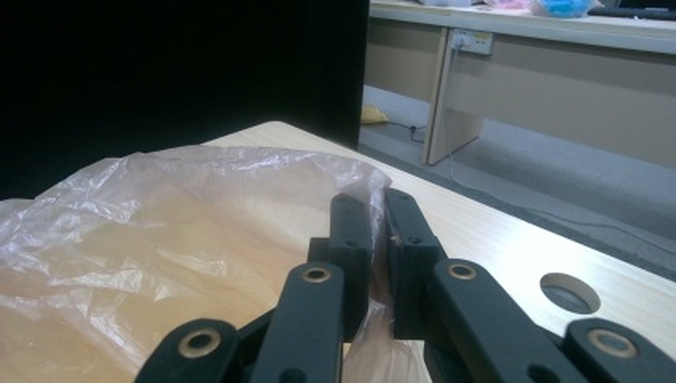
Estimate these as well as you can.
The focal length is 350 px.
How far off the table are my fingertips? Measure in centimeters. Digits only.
18.3

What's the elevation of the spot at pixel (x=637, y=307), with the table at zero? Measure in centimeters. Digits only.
0.0

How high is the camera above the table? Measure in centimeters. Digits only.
24.8

